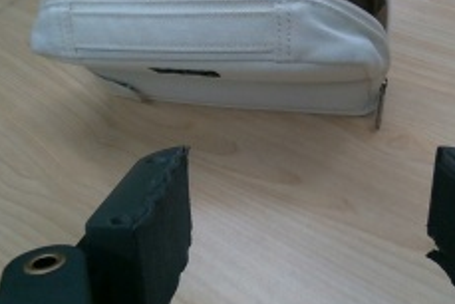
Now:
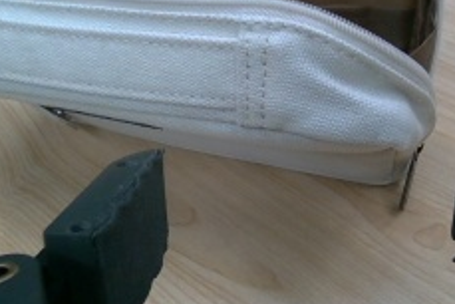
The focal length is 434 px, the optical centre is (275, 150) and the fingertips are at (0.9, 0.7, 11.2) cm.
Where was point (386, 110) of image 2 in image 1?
[358, 42]
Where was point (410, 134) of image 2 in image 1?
[373, 57]
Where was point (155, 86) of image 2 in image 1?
[225, 42]
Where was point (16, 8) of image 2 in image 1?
[132, 5]
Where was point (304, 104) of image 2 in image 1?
[313, 42]
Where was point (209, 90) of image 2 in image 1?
[257, 41]
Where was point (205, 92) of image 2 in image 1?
[255, 42]
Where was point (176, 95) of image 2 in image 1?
[237, 46]
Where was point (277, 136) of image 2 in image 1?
[296, 66]
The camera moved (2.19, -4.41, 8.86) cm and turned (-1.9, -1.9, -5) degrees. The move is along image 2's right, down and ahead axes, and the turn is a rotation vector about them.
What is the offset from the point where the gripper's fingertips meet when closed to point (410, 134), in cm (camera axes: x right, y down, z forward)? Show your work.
In image 1: (373, 57)
Lens distortion: small
Without the rotation = (373, 57) rotated by (1.9, 1.9, 5) degrees = (398, 51)
Shift in y = 51 − 134 = -83 px
Pixels from centre = 51 − 150 = -99 px
Depth = (focal length × move down − pixels from centre × move ahead) / shift = (434 × (-4.41) − (-99) × 8.86) / (-83) = (-1913.94 − (-877.14)) / (-83) = -1036.8 / (-83) = 12.5 cm
Right of the camera = (x − centre x) × depth / focal length = (410 − 275) × 12.5 / 434 = 3.9 cm
Down from the camera = (y − centre y) × depth / focal length = (134 − 150) × 12.5 / 434 = -0.5 cm
Offset = (right, down, depth) − fingertips = (3.9, -0.5, 12.5) − (0.9, 0.7, 11.2) = (3.0, -1.2, 1.3) cm
Is that point where the fingertips would close? maybe
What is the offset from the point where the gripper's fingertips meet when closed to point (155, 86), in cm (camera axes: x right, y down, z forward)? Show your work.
In image 1: (225, 42)
Lens distortion: small
Without the rotation = (225, 42) rotated by (1.9, 1.9, 5) degrees = (249, 24)
Shift in x = 249 − 155 = 94 px
Pixels from centre = 249 − 275 = -26 px
Depth = (focal length × move right − pixels from centre × move ahead) / shift = (434 × 2.19 − (-26) × 8.86) / 94 = (950.46 − (-230.36)) / 94 = 1180.82 / 94 = 12.6 cm
Right of the camera = (x − centre x) × depth / focal length = (155 − 275) × 12.6 / 434 = -3.5 cm
Down from the camera = (y − centre y) × depth / focal length = (86 − 150) × 12.6 / 434 = -1.9 cm
Offset = (right, down, depth) − fingertips = (-3.5, -1.9, 12.6) − (0.9, 0.7, 11.2) = (-4.4, -2.6, 1.4) cm
Is that point where the fingertips would close? no
